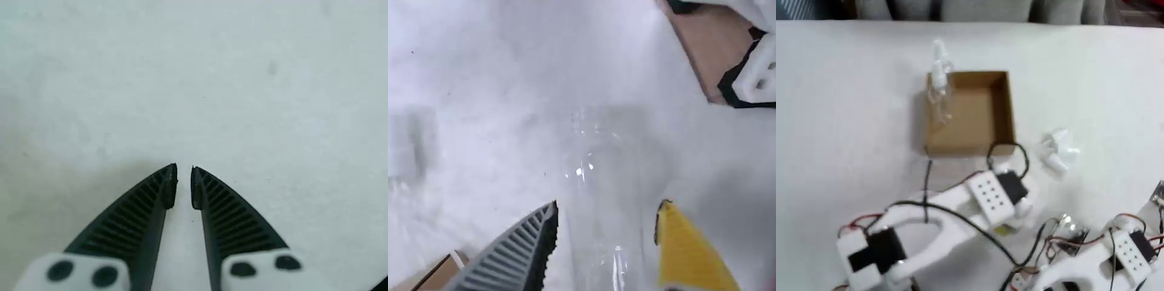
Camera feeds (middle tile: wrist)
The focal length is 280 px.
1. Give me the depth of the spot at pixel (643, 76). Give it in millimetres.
From where the picture was taken, the spot at pixel (643, 76) is about 150 millimetres away.
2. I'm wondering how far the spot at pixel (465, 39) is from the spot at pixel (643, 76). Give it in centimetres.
The estimated distance from the spot at pixel (465, 39) to the spot at pixel (643, 76) is 10.3 centimetres.
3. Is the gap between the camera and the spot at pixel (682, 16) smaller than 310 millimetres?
Yes
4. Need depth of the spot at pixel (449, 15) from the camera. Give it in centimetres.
From the lens, the spot at pixel (449, 15) is about 16.2 centimetres away.
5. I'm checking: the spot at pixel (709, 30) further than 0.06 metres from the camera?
Yes
